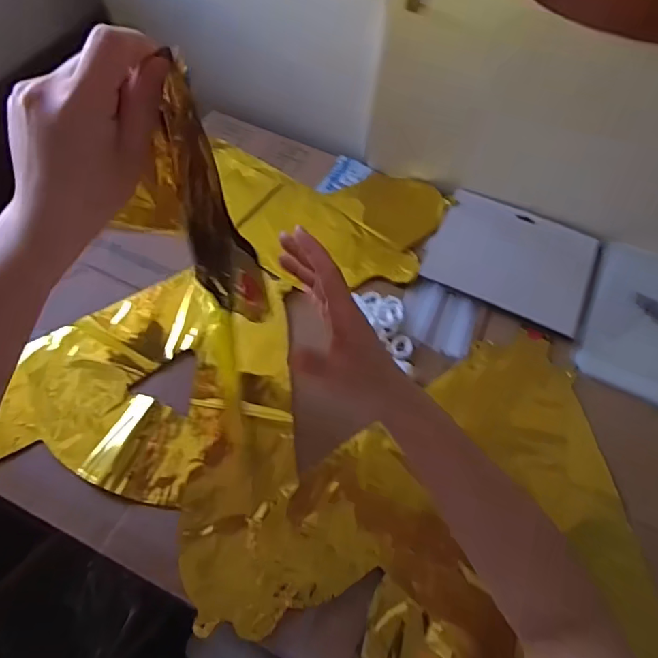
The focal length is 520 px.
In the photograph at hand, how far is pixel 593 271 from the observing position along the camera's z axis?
658 mm

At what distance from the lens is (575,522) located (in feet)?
1.61

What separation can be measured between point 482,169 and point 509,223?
0.08 meters

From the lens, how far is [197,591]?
46.1 centimetres

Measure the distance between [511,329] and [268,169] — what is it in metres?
0.39

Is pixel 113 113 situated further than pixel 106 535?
No

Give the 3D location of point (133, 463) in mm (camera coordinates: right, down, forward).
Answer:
(-194, 134, 512)

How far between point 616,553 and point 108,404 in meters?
0.52

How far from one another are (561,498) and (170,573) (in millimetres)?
379

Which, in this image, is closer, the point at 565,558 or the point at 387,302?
the point at 565,558

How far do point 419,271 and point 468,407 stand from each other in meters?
0.18

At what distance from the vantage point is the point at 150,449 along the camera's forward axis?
1.706ft

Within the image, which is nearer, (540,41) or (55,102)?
(55,102)

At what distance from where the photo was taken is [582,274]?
0.65m

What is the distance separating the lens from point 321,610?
49.4cm

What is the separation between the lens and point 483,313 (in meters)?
0.62

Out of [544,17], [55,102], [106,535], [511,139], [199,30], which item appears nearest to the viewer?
[55,102]

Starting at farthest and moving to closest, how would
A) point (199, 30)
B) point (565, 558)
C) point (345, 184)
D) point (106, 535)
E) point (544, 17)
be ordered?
point (199, 30) → point (345, 184) → point (544, 17) → point (106, 535) → point (565, 558)

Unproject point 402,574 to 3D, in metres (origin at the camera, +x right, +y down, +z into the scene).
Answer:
(0.069, 0.228, 0.480)

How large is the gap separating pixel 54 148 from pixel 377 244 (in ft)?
1.50

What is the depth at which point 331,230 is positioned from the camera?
66.6 centimetres

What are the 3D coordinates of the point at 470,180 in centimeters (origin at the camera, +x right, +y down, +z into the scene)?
(18.7, -19.6, 68.3)

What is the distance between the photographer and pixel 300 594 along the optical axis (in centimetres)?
46.2
